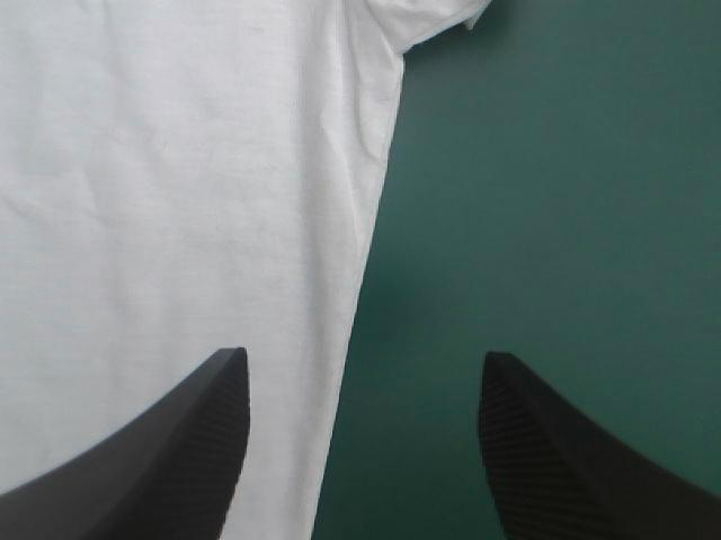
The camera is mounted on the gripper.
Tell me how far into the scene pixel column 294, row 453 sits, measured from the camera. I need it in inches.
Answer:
About 8.8 in
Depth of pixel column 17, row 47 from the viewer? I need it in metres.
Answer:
About 0.212 m
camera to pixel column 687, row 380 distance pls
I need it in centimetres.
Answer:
About 23.4 cm
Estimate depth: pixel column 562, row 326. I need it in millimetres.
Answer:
About 229 mm
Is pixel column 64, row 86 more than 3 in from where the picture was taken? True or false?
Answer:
True
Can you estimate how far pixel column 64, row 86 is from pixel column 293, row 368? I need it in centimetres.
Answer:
About 14.0 cm
